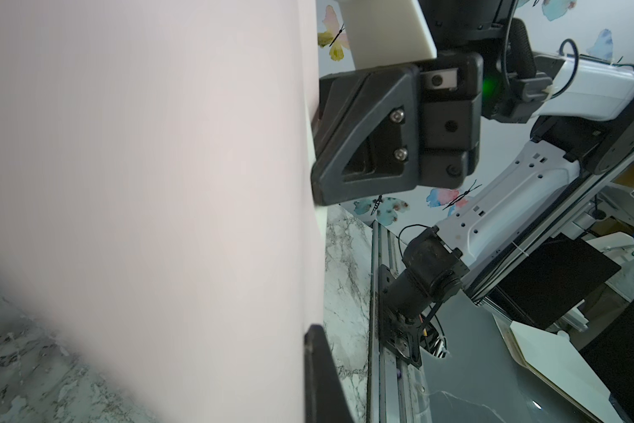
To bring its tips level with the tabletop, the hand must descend 20.4cm.
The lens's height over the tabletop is 27.9cm.
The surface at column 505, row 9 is 35.4cm above the tabletop.
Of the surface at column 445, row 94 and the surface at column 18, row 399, the surface at column 445, row 94 is higher.
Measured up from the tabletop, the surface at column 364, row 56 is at 28.8cm.
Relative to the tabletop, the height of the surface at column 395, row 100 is 28.0cm.
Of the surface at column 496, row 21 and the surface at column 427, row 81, the surface at column 496, row 21 is higher.
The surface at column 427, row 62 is 30.1cm above the tabletop.
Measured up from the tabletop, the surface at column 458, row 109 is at 29.2cm.
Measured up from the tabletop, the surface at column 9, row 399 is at 0.0cm.
